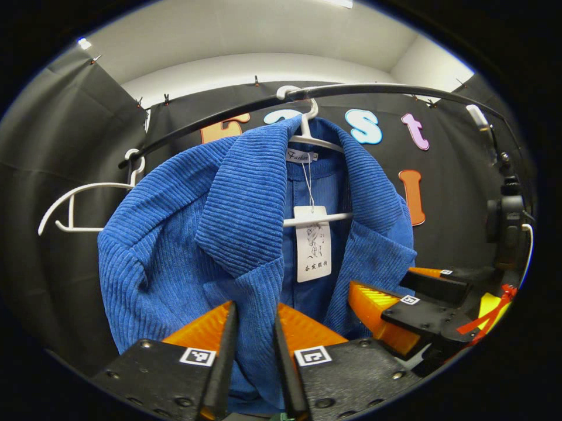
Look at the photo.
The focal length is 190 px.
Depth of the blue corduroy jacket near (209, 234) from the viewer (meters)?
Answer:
0.119 m.
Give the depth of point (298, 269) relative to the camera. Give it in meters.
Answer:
0.187 m.
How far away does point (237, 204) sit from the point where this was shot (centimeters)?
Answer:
12.2 cm.
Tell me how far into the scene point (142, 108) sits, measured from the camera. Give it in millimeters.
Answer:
728 mm.
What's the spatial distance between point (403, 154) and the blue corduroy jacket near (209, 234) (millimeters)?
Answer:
1005 mm.
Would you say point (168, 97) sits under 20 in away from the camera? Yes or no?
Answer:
No.
